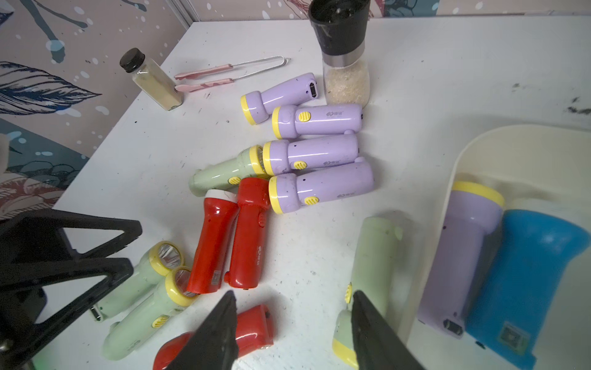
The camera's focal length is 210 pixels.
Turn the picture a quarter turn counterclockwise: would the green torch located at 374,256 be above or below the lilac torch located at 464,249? below
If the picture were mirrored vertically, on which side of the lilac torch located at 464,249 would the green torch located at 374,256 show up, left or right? left
